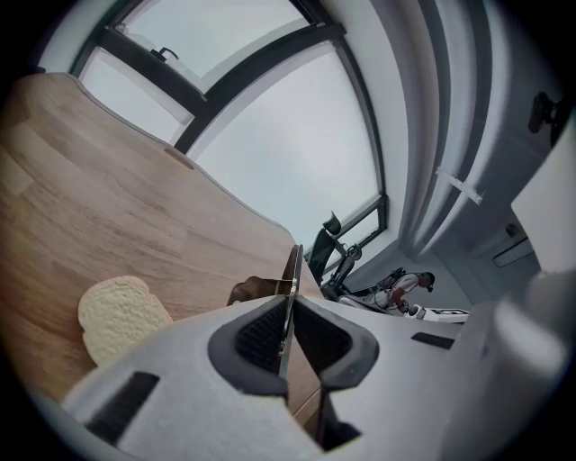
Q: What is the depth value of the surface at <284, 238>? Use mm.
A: 710 mm
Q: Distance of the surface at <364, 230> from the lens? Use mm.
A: 2019 mm
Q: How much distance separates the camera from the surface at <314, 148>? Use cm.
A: 88.2 cm
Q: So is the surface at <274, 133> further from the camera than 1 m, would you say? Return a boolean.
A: False
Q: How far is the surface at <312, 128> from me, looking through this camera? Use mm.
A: 777 mm
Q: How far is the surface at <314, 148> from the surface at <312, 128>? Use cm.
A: 14.1 cm
